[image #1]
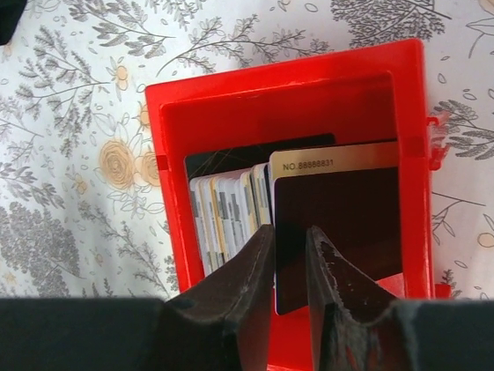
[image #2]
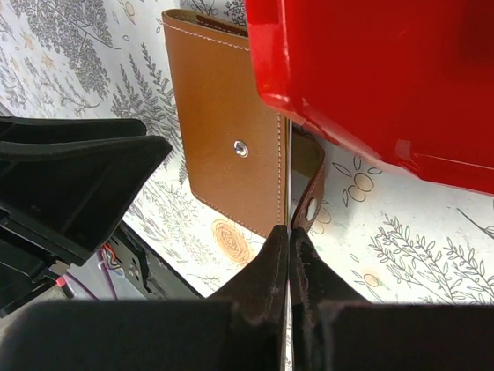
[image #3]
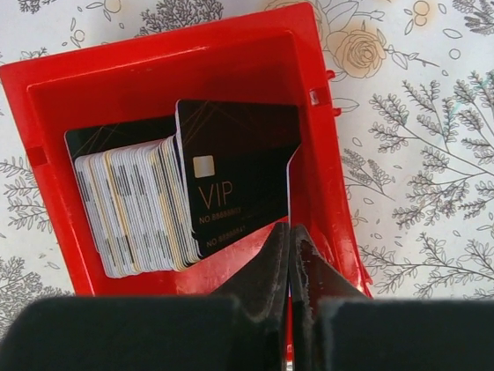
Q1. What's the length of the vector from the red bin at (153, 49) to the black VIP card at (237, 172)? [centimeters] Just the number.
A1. 5.7

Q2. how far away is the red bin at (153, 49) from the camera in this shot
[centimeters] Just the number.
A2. 14.8

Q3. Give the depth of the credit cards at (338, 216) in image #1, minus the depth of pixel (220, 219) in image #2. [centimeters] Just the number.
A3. -12.2

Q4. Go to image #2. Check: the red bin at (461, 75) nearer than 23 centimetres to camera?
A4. yes

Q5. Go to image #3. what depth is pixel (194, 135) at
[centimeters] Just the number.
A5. 14.5

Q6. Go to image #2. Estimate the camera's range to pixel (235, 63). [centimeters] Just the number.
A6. 15.1

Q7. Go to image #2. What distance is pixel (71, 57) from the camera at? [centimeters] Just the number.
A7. 30.6

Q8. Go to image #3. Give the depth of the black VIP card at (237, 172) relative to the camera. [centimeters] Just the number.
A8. 16.2

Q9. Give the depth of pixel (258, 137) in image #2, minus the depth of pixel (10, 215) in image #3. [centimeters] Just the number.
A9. -9.0

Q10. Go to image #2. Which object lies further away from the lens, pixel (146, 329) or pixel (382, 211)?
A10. pixel (382, 211)

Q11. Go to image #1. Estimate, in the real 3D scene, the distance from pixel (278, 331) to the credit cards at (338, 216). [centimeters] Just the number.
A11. 11.5

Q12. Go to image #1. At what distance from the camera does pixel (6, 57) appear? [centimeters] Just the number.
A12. 36.1

